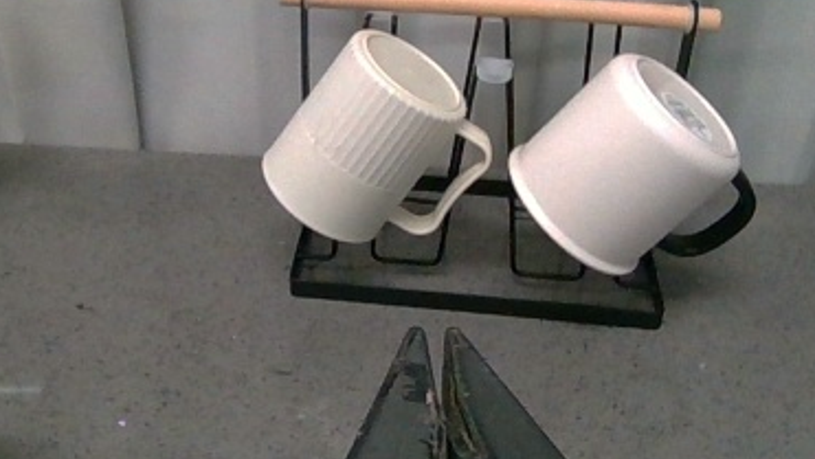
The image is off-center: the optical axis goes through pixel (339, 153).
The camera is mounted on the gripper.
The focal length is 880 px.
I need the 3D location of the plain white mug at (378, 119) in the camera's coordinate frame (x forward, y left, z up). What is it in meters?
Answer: (0.455, -0.020, 0.018)
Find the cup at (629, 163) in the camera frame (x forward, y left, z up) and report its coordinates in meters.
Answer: (0.437, -0.145, -0.005)
